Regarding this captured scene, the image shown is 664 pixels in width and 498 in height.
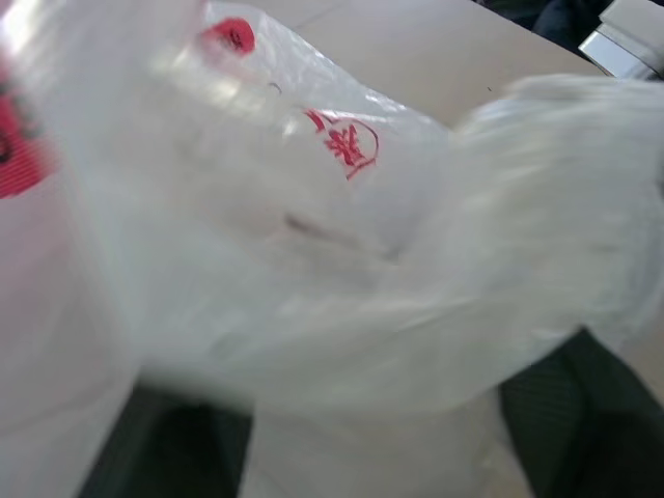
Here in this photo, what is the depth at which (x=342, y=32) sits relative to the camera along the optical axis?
40.5 centimetres

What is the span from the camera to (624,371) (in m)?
0.062

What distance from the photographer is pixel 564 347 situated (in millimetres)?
64

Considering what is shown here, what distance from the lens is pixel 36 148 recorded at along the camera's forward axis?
189 millimetres
